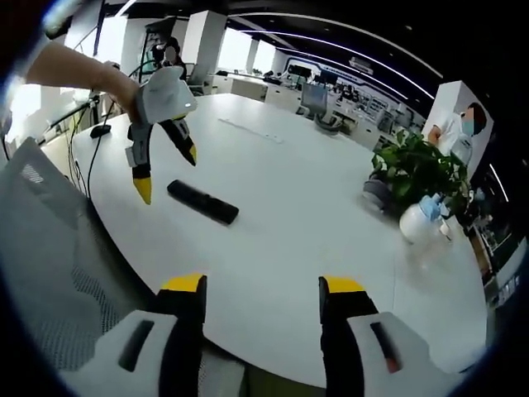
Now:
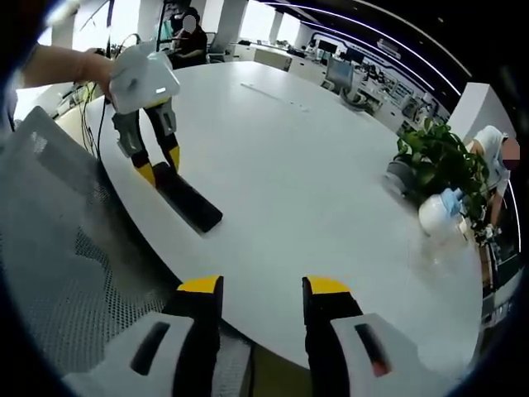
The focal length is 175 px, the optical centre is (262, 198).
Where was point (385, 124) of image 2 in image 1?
[361, 143]
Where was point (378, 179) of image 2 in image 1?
[355, 200]
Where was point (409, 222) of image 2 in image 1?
[390, 235]
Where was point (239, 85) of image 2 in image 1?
[217, 120]
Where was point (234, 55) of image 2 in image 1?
[212, 86]
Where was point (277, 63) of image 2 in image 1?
[253, 93]
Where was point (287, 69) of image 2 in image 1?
[263, 97]
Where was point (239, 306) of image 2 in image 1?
[231, 330]
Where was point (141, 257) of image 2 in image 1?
[136, 290]
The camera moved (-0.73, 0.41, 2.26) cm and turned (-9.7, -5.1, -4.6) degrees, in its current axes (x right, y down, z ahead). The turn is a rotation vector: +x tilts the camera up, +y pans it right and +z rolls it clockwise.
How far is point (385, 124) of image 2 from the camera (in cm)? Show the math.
Same point in image 1: (361, 143)
Lens distortion: too large to triangulate
Estimated depth: about 190.0 cm
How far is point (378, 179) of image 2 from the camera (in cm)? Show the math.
Same point in image 1: (355, 200)
Lens distortion: too large to triangulate
Estimated depth: about 39.5 cm
